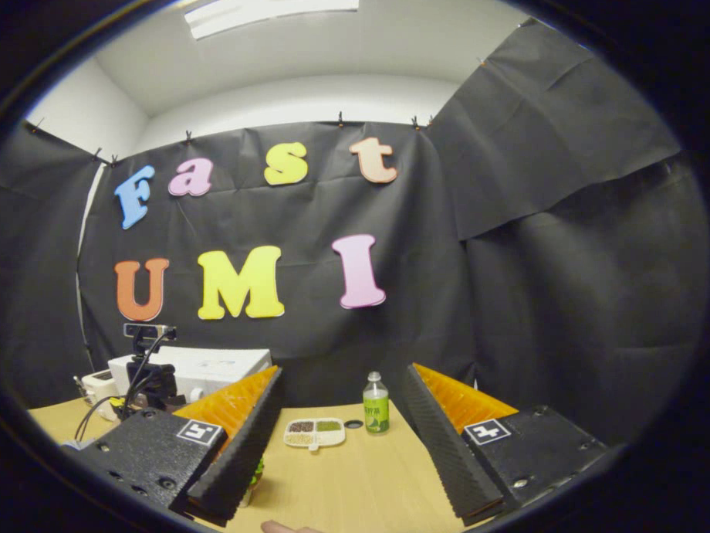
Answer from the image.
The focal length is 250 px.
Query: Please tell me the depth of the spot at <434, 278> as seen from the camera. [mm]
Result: About 928 mm.
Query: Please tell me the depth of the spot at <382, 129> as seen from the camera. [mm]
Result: About 1056 mm.
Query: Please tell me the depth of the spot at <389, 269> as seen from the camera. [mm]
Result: About 923 mm.
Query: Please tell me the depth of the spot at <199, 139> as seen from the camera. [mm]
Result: About 893 mm.
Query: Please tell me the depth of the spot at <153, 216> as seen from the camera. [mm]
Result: About 781 mm.
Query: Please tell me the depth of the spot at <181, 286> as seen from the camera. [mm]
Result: About 785 mm.
